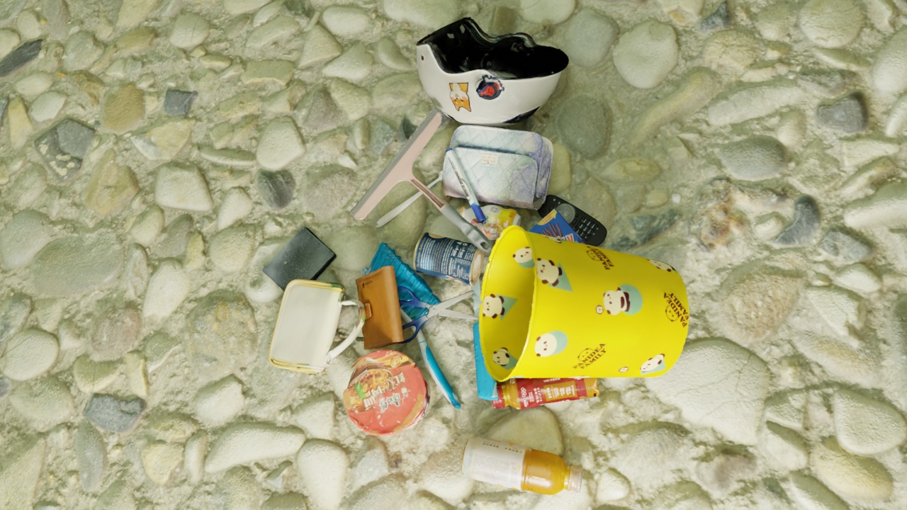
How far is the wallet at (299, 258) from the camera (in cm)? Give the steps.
Opposite edges: (321, 240), (277, 286)
Real span parallel to the image plane ≈ 12.2 cm
Apparent span = √((321 - 277)² + (286 - 240)²) = 64 px
Focal length ≈ 650 px
Distance from the camera = focal length × real span / apparent span = 650 × 12.2 / 64 = 123.9 cm
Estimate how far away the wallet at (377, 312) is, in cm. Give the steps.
Opposite edges: (374, 271), (385, 346)
Real span parallel to the image plane ≈ 13.3 cm
Apparent span = √((385 - 374)² + (346 - 271)²) = 76 px
Distance from the camera = focal length × real span / apparent span = 650 × 13.3 / 76 = 113.8 cm
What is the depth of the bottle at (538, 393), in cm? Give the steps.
Opposite edges: (497, 393), (599, 392)
Real span parallel to the image plane ≈ 16.8 cm
Apparent span = √((599 - 497)² + (393 - 392)²) = 102 px
Distance from the camera = focal length × real span / apparent span = 650 × 16.8 / 102 = 107.1 cm
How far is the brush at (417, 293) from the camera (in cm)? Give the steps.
Opposite edges: (369, 265), (461, 407)
Real span parallel to the image plane ≈ 30.0 cm
Apparent span = √((461 - 369)² + (407 - 265)²) = 169 px
Distance from the camera = focal length × real span / apparent span = 650 × 30.0 / 169 = 115.4 cm
